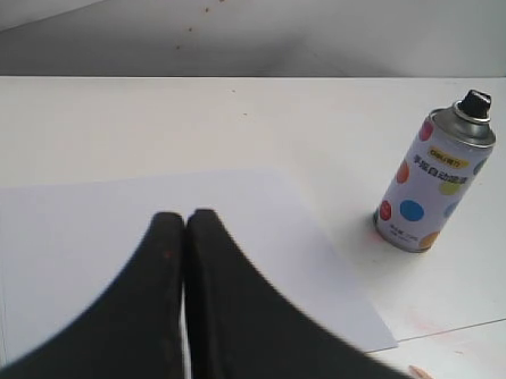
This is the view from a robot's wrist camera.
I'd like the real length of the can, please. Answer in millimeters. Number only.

164

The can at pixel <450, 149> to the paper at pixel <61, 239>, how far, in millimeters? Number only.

340

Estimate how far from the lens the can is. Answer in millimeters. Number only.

483

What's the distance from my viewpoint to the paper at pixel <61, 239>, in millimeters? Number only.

474

